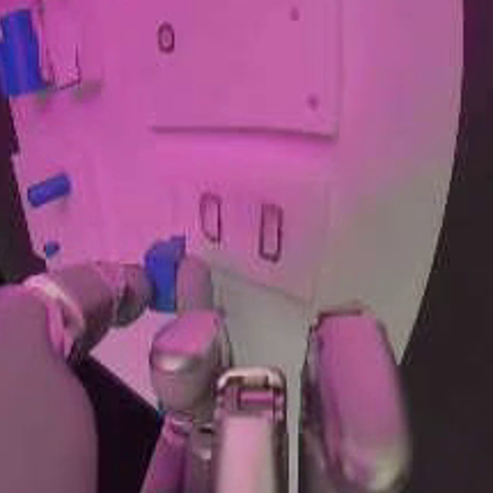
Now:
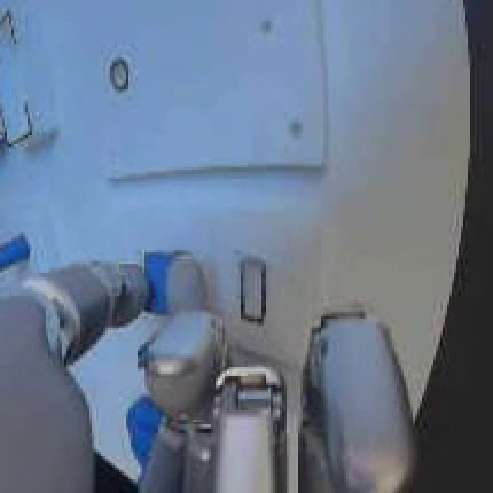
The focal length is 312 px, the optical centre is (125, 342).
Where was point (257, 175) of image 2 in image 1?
[280, 137]
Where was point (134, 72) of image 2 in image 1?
[178, 37]
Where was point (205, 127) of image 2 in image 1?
[238, 92]
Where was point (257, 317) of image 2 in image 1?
[273, 255]
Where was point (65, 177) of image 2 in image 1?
[108, 122]
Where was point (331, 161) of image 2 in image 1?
[341, 132]
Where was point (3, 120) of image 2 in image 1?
[50, 66]
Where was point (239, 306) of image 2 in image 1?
[258, 243]
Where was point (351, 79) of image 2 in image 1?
[362, 66]
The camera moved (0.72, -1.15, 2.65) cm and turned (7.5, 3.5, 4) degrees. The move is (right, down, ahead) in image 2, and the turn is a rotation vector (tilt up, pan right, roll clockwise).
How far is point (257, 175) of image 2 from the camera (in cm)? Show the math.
In image 1: (280, 137)
Lens distortion: too large to triangulate
Estimated depth ≈ 11.4 cm
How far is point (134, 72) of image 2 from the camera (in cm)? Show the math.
In image 1: (178, 37)
Lens distortion: too large to triangulate
Estimated depth ≈ 12.9 cm
